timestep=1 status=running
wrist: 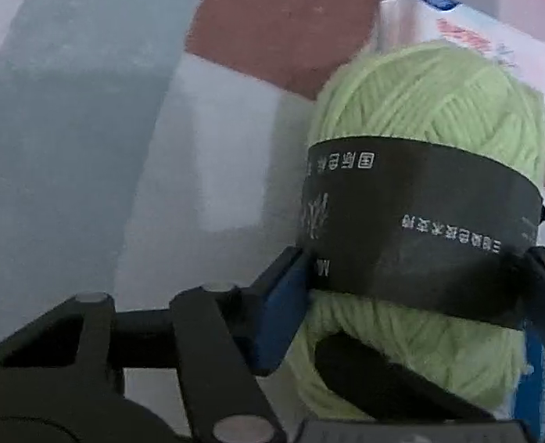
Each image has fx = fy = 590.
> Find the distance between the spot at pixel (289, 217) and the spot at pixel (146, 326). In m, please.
0.107 m
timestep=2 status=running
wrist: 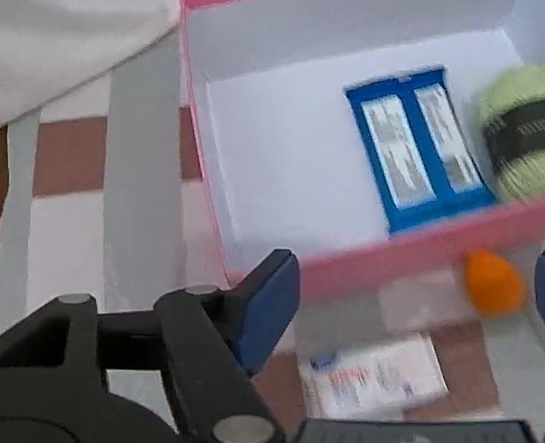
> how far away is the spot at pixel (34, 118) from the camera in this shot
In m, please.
0.473 m
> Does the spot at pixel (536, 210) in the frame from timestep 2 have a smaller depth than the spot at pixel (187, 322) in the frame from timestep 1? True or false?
false
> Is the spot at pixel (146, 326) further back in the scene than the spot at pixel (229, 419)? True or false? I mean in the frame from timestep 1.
true
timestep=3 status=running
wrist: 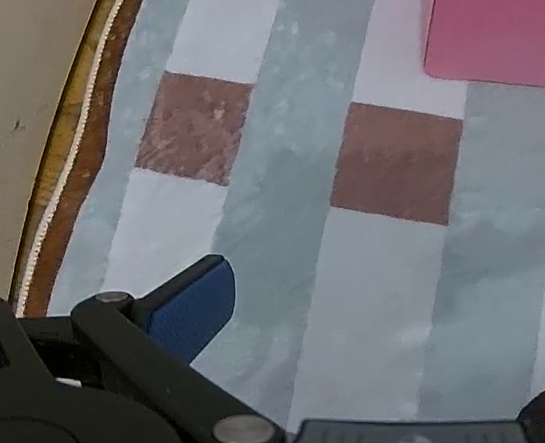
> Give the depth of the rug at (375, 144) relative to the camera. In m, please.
0.346 m
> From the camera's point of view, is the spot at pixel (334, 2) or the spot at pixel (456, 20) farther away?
the spot at pixel (334, 2)
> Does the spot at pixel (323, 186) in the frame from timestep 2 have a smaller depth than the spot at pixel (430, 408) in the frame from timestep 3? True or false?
false
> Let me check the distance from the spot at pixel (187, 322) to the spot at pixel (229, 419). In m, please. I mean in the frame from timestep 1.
0.029 m
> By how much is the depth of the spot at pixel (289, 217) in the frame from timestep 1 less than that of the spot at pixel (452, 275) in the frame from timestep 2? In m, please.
0.208 m
